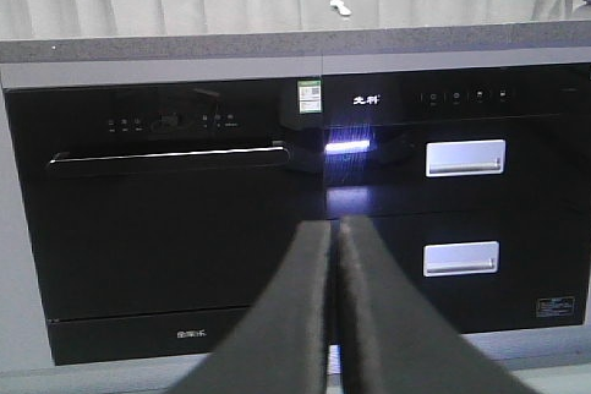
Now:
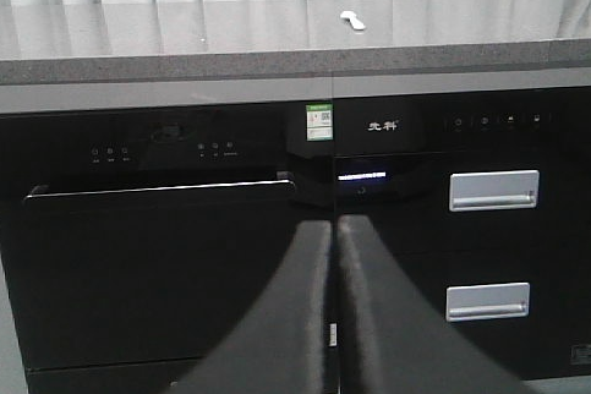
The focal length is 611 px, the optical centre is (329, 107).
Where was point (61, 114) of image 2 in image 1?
[81, 88]
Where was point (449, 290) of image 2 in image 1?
[426, 248]
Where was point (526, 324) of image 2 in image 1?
[496, 279]
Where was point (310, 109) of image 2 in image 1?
[301, 85]
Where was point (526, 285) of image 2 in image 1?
[495, 244]
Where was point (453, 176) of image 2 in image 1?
[429, 145]
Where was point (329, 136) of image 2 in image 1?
[319, 109]
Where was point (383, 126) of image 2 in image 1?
[366, 100]
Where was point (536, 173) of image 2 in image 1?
[503, 142]
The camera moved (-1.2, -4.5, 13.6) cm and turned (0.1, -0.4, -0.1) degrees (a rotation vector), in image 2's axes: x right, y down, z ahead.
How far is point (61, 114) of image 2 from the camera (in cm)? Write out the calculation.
Match in image 1: (81, 88)
Lens distortion: small
Without the rotation = (81, 88) rotated by (-0.1, 0.4, 0.1) degrees = (86, 89)
Disparity in x = 86 - 61 = 25 px
Pixels from centre = 86 - 329 = -243 px
Depth = (focal length * move right - pixels from centre * move ahead) / disparity = (611 * (-1.2) - (-243) * 13.6) / 25 = (-733.2 - (-3304.8)) / 25 = 2571.6 / 25 = 102.9 cm
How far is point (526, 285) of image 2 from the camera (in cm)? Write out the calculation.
Match in image 1: (495, 244)
Lens distortion: small
Without the rotation = (495, 244) rotated by (-0.1, 0.4, 0.1) degrees = (499, 246)
Disparity in y = 246 - 285 = -39 px
Pixels from centre = 246 - 107 = 139 px
Depth = (focal length * move down - pixels from centre * move ahead) / disparity = (611 * (-4.5) - 139 * 13.6) / (-39) = (-2749.5 - 1890.4) / (-39) = -4639.9 / (-39) = 119.0 cm
